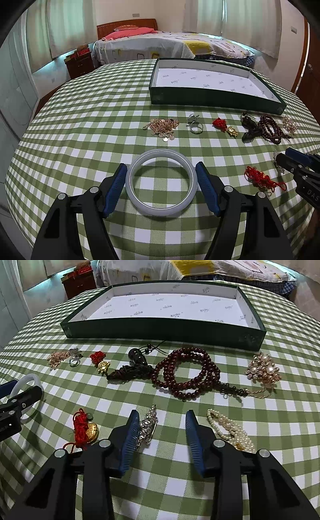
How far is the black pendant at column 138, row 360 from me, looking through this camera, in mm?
170 mm
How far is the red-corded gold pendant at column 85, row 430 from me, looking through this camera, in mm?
125 mm
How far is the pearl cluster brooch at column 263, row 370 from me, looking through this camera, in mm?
141 mm
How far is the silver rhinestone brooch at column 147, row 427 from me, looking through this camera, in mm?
129 mm
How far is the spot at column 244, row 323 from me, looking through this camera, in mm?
219 mm
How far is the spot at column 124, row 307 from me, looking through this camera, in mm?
294 mm
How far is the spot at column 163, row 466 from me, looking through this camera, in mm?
111 mm
